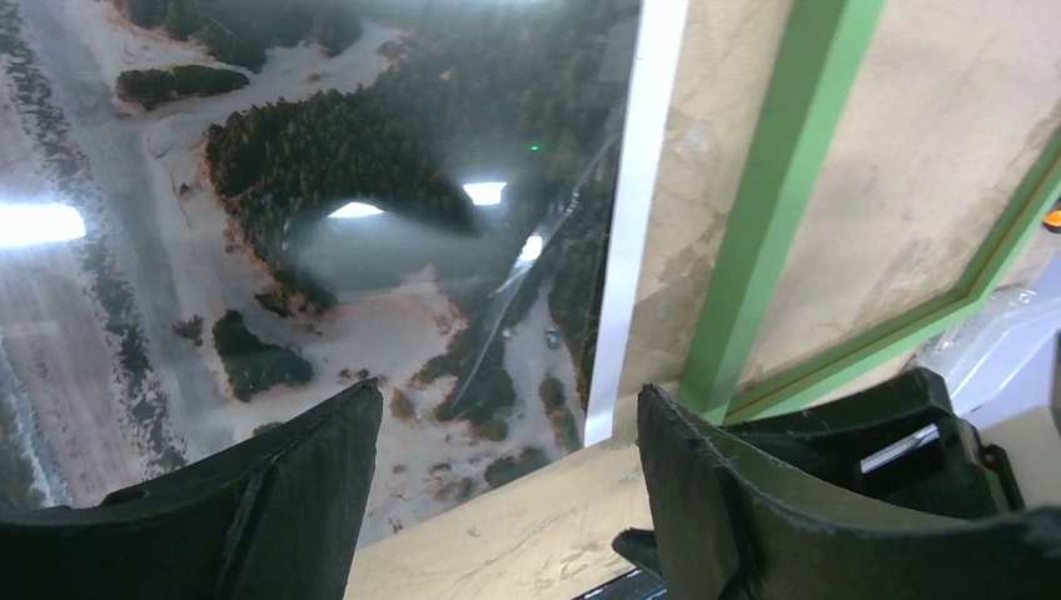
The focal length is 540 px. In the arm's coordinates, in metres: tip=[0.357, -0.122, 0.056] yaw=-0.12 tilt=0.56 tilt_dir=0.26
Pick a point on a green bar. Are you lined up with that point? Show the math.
Green bar: pixel (830, 24)
Spot straight below the gripper: (453, 316)
Offset right in the picture ≈ 0.131 m
Offset up in the picture ≈ 0.079 m
Picture right, in the arm's axes = (cos(yaw), sin(yaw)) = (cos(-0.12), sin(-0.12)) = (0.993, -0.120)
Picture up, in the arm's axes = (-sin(yaw), cos(yaw)) = (0.120, 0.993)
Move = offset right × picture right + offset up × picture up = 0.131 × (0.993, -0.120) + 0.079 × (0.120, 0.993) = (0.140, 0.063) m
Target = tip + move = (0.357, -0.122) + (0.140, 0.063) = (0.497, -0.059) m
Distance to move = √(0.140² + 0.063²) = 0.154 m
Lined up (within 0.02 m)? 0.154 ≥ 0.02, so no
